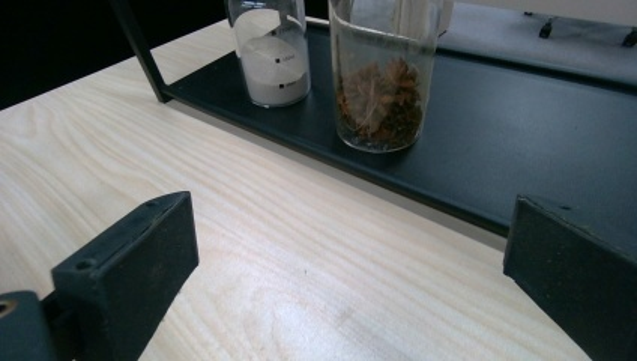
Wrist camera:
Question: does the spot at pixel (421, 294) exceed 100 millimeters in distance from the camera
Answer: yes

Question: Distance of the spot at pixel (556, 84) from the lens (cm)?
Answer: Approximately 27.2 centimeters.

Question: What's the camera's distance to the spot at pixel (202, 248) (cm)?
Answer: I'd estimate 19.2 centimeters.

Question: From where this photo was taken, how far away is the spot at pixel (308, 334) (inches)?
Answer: 6.0 inches or so.

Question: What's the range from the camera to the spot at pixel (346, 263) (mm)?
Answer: Maybe 178 millimeters.

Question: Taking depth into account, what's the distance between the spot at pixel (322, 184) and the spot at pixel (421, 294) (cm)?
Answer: 9.4 centimeters

